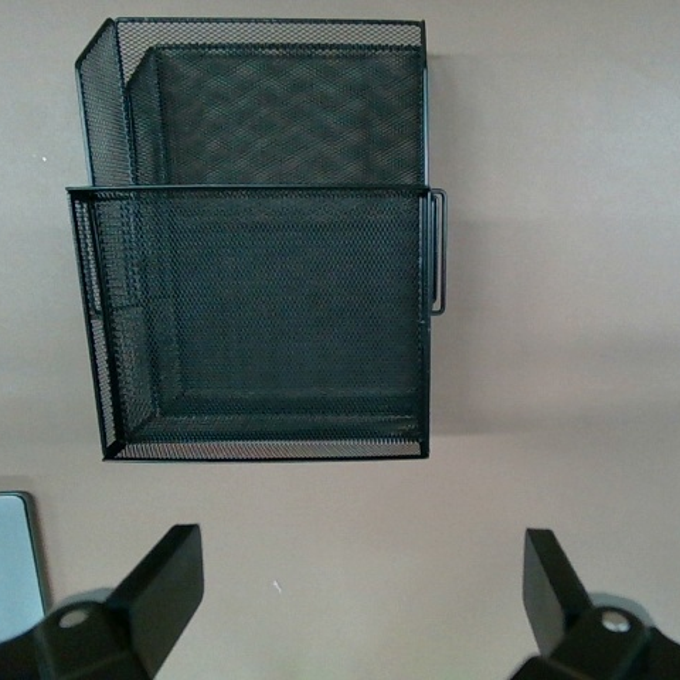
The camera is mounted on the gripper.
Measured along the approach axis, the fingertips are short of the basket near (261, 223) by 37.4cm.
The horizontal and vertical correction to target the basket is 12.1cm left and 13.0cm up.
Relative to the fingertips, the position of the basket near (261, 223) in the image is higher.
